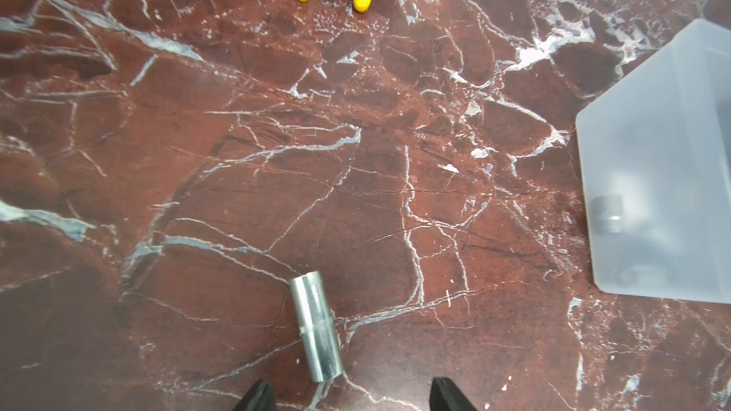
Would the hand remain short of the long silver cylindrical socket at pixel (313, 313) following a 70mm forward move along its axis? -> no
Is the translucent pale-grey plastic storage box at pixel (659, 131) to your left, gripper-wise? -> no
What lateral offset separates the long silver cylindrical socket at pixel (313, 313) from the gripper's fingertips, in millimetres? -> 18mm to the left
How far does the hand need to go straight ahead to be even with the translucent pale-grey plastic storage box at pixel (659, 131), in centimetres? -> 10.6cm
